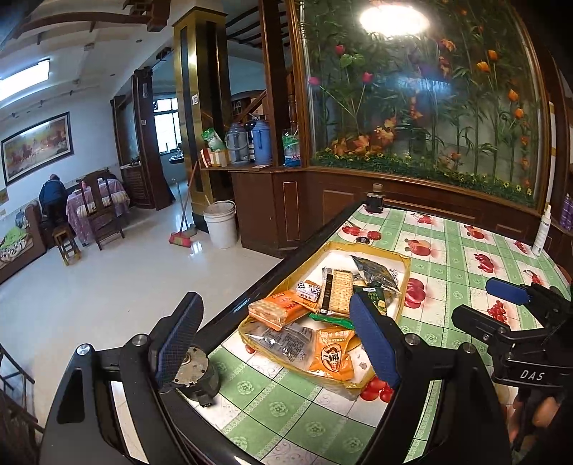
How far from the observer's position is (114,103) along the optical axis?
3.09m

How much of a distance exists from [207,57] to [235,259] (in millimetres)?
2008

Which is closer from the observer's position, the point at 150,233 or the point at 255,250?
the point at 255,250

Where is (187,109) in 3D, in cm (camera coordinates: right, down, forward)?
(-88.7, -126.1, 184.3)

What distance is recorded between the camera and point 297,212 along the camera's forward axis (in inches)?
65.93

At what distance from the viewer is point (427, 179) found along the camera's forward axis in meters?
1.11

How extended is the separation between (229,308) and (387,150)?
133.0 centimetres

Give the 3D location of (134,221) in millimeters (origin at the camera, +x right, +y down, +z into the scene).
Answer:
(-2236, -201, 2982)

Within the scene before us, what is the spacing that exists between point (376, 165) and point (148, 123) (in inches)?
134.05

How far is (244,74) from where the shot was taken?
3949 millimetres

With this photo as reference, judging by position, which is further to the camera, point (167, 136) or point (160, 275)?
point (167, 136)

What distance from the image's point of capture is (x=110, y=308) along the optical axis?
131.8 cm

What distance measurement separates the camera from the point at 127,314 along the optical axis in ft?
4.21

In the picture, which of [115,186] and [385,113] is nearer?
[385,113]

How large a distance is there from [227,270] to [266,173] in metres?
0.82

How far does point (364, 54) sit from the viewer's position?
95.6 centimetres

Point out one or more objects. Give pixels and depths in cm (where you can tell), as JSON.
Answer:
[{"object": "orange bag", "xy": [333, 354], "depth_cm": 24.2}, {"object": "desk", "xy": [476, 258]}, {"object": "small grey motor", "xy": [193, 376], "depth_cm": 19.3}, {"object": "orange cracker pack", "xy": [277, 309], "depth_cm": 27.9}, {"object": "clear dark-printed bag", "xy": [287, 340]}]

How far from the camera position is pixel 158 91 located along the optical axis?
3737mm
